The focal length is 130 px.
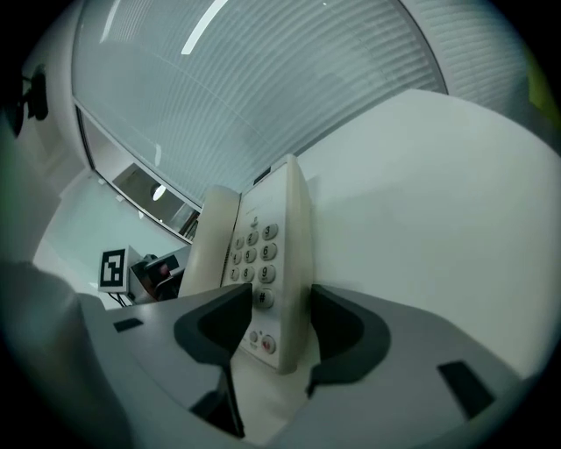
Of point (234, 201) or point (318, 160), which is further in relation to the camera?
point (318, 160)

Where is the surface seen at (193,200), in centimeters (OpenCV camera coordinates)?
(-46.2, -10.7, 62.3)

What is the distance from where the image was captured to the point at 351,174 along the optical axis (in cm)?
15.9

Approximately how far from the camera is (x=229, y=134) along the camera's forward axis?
36.1cm

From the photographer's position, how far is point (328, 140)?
273 millimetres

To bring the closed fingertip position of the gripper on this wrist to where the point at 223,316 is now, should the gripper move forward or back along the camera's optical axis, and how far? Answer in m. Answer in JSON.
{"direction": "back", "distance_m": 0.048}

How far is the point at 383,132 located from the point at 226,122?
0.403m

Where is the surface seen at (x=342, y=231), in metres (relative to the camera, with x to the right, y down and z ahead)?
(0.060, 0.011, 0.122)

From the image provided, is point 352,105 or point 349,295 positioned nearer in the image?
point 349,295

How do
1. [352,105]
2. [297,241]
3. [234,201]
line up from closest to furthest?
[297,241] → [234,201] → [352,105]

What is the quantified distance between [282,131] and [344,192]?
295 millimetres

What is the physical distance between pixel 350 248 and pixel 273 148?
0.379 metres

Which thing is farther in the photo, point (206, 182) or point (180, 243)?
point (180, 243)

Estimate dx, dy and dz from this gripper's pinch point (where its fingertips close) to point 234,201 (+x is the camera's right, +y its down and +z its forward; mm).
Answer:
(-49, -77, 48)

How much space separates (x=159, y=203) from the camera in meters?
1.501

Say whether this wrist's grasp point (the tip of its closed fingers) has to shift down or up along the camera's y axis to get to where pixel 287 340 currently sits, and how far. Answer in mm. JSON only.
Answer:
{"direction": "down", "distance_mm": 24}

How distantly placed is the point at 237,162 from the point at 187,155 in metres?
0.225

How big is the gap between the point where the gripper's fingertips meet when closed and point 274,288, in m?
0.022

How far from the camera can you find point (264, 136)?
354 millimetres

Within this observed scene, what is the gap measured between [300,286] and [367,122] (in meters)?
0.308

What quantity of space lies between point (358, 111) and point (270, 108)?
0.227 metres

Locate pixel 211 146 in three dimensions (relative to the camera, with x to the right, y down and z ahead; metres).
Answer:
(-0.242, -0.262, 0.398)

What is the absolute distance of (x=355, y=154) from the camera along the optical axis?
174mm

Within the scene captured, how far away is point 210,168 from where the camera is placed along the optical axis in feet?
1.559

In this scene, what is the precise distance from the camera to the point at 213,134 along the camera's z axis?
36.4 cm

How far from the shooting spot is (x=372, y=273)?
3.18 inches

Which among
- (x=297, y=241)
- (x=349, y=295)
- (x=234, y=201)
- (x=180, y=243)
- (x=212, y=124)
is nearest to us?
(x=349, y=295)
